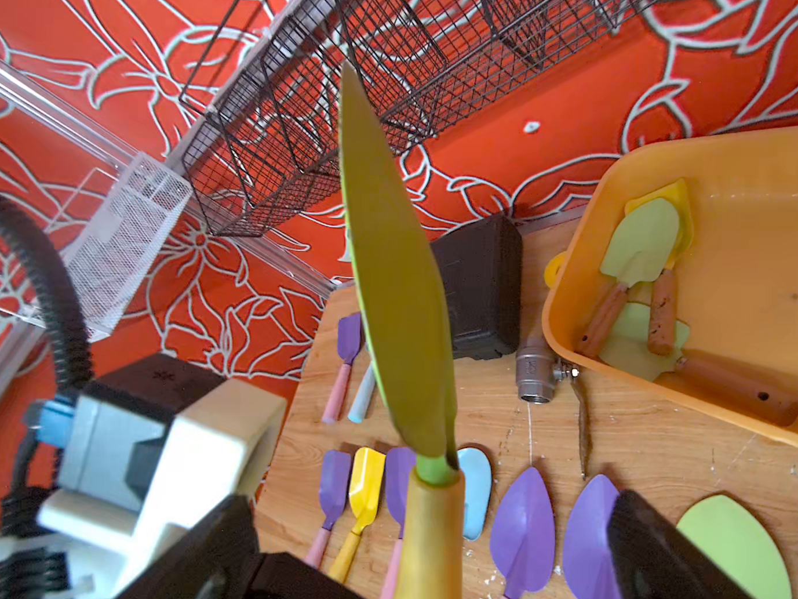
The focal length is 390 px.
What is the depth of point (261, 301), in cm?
85.1
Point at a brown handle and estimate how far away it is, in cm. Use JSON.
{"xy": [700, 369], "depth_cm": 34.6}
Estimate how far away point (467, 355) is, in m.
0.518
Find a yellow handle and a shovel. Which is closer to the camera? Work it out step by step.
Yellow handle: pixel (341, 567), depth ≈ 51.5 cm
Shovel: pixel (523, 533), depth ≈ 39.4 cm
Compare the depths: 39.4 < 51.5
Closer to the camera: shovel
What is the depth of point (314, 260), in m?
0.891
